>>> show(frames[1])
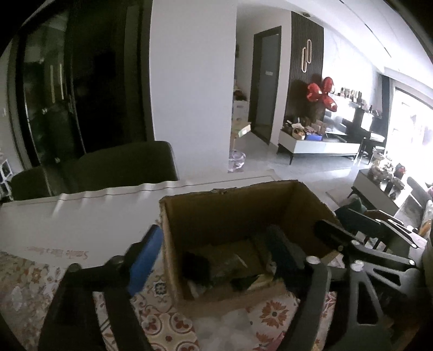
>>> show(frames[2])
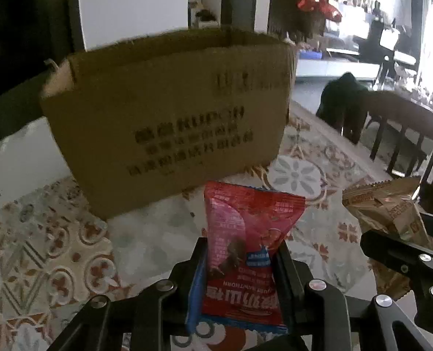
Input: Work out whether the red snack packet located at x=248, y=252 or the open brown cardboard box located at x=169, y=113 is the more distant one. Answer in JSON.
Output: {"answer": "open brown cardboard box"}
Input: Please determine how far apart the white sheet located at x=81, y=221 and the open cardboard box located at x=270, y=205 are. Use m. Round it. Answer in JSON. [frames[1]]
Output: {"answer_m": 0.48}
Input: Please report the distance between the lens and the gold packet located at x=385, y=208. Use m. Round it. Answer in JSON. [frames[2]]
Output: {"answer_m": 0.12}
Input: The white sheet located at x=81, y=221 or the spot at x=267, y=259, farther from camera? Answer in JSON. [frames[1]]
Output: {"answer": "white sheet located at x=81, y=221"}
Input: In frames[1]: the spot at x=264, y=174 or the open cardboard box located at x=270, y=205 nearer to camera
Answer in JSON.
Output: {"answer": "open cardboard box located at x=270, y=205"}
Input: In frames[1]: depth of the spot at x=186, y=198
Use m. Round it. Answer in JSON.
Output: {"answer_m": 0.23}
